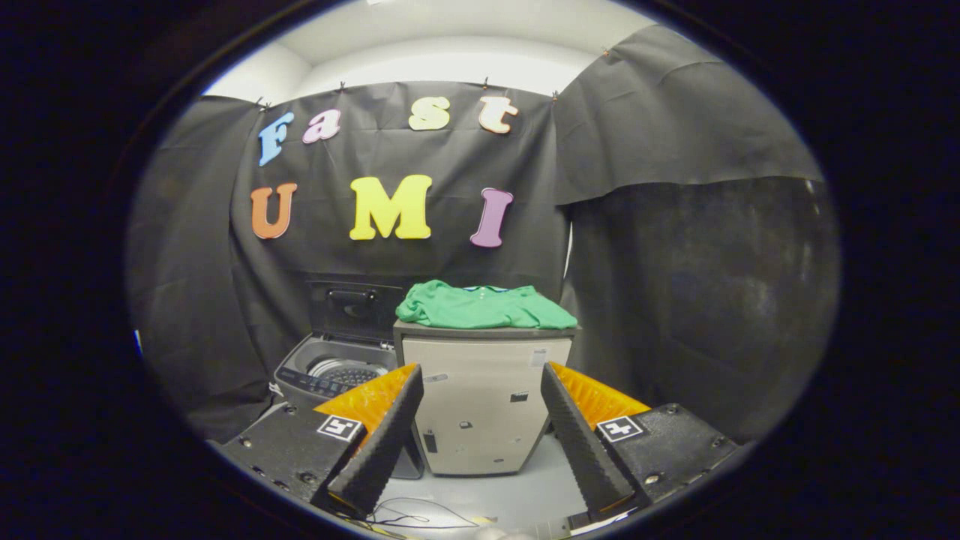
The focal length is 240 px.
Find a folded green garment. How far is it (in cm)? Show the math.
Pixel: (483, 306)
Endpoints: (400, 303), (564, 309)
Apparent span = sqrt((564 - 400)**2 + (309 - 303)**2) = 164 px
Real span ~ 37.0 cm
Distance from the camera = focal length * real span / apparent span = 240 * 37.0 / 164 = 54.1 cm
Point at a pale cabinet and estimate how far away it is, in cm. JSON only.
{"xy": [480, 405], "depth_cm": 46.1}
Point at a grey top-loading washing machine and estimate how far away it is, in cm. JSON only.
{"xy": [322, 371], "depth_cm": 57.6}
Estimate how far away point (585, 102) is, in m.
0.663
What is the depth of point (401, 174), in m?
0.918
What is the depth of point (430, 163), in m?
0.933
